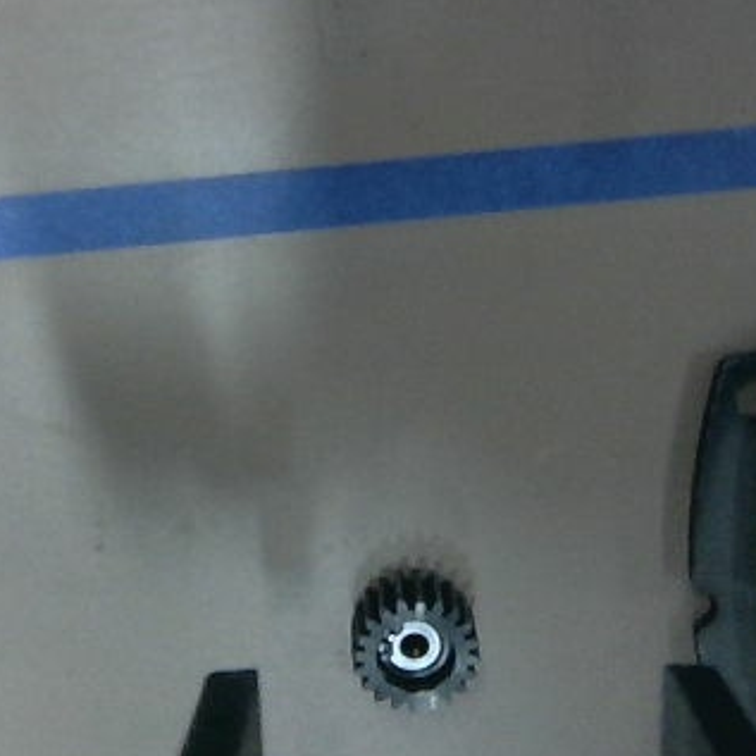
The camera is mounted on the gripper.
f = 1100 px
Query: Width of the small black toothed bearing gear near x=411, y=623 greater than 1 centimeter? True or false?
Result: true
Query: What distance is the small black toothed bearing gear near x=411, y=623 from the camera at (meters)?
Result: 0.195 meters
